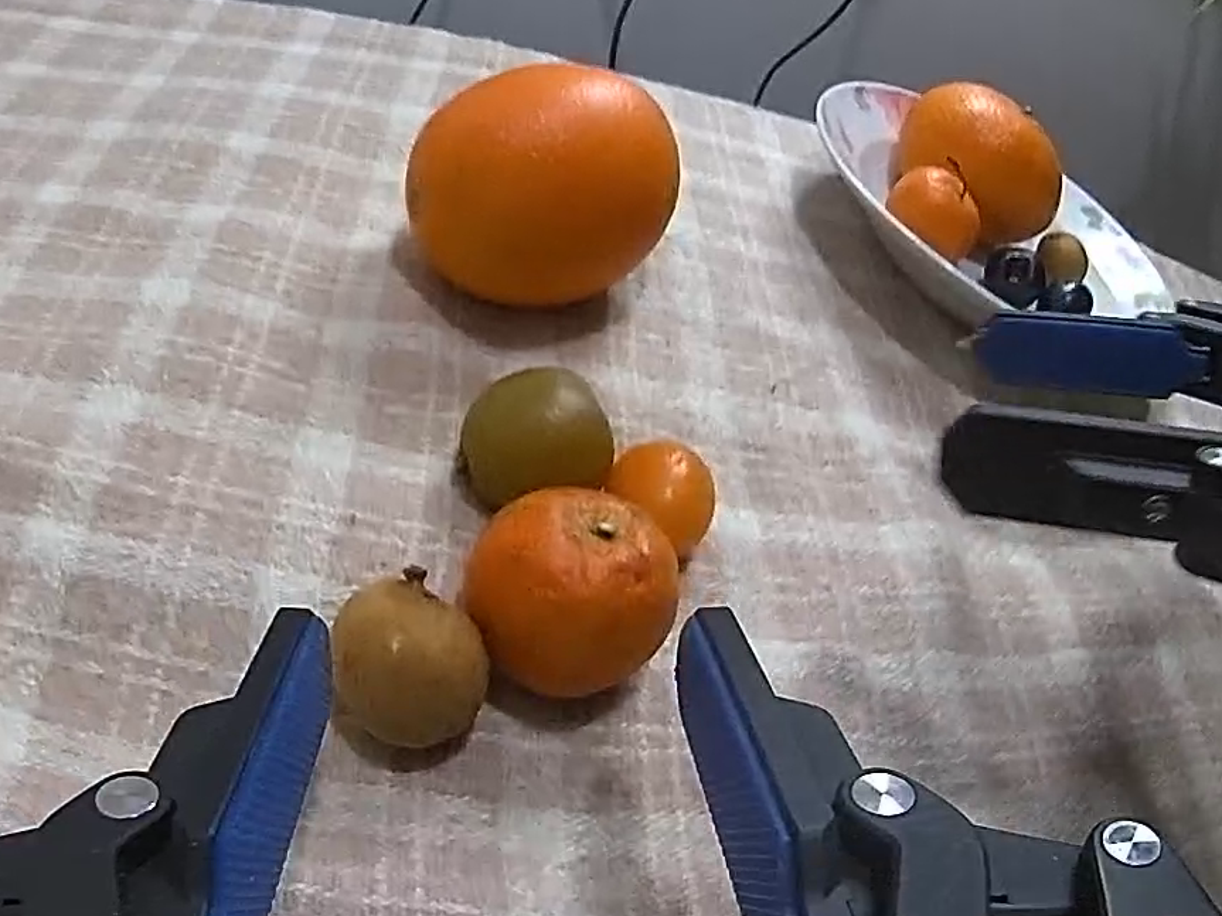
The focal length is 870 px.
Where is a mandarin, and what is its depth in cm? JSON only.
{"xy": [574, 593], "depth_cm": 14.2}
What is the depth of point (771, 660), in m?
0.168
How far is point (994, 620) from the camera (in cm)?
19.1
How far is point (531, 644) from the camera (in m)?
0.144
